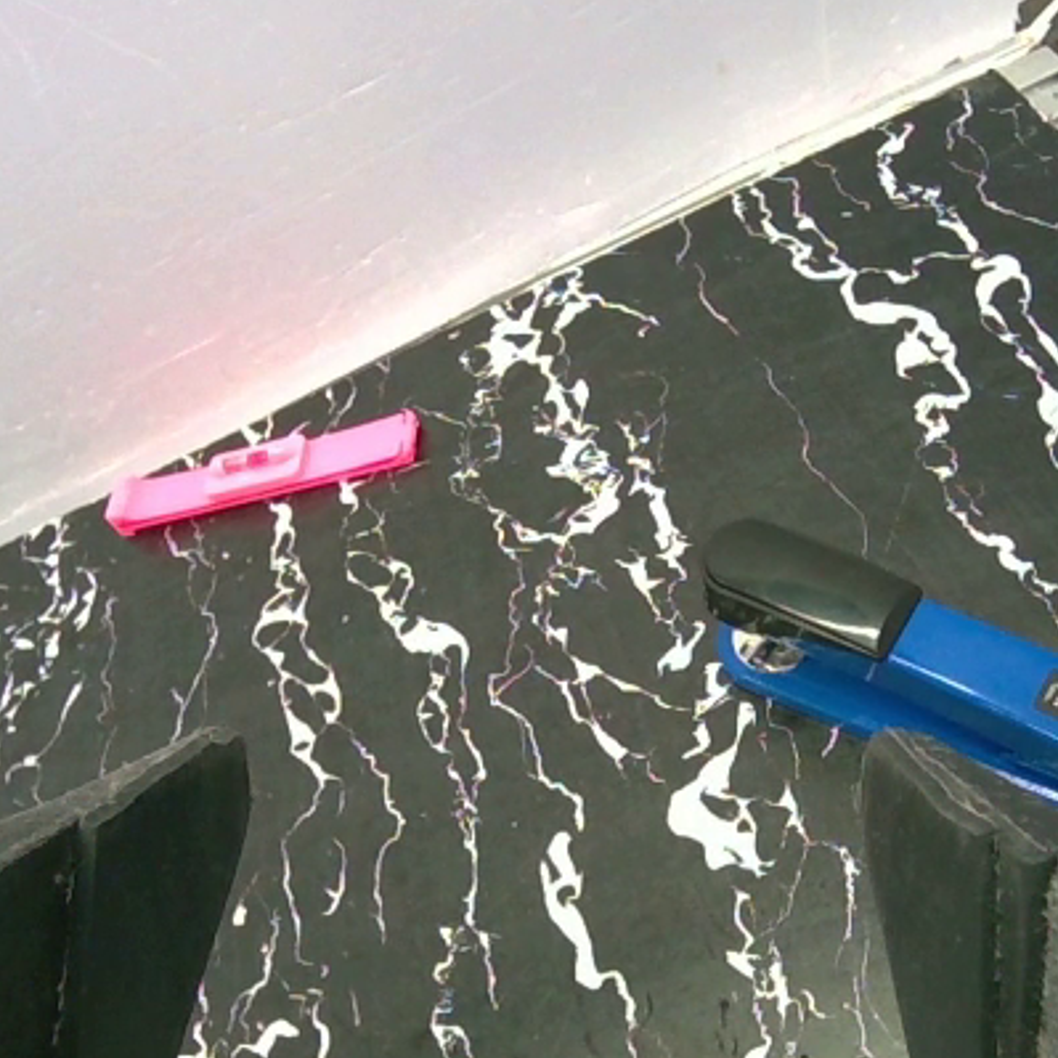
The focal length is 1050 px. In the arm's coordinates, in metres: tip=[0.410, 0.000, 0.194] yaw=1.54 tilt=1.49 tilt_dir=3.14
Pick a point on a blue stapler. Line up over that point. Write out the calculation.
Blue stapler: at (828, 635)
Spot straight below the gripper: (797, 1033)
Gap right in the image ~ 0.030 m
Gap up in the image ~ 0.091 m
Image right, in the arm's axes = (cos(yaw), sin(yaw)) = (cos(1.54), sin(1.54)) = (0.031, 1.000)
Image up, in the arm's axes = (-sin(yaw), cos(yaw)) = (-1.000, 0.031)
Move = gap right * image right + gap up * image up = 0.030 * (0.031, 1.000) + 0.091 * (-1.000, 0.031) = (-0.090, 0.033) m
Target = tip + move = (0.410, 0.000) + (-0.090, 0.033) = (0.320, 0.033) m
Length of the move = sqrt((-0.090)**2 + 0.033**2) = 0.096 m
Lined up to begin with (within 0.02 m)? 0.096 >= 0.02, so no
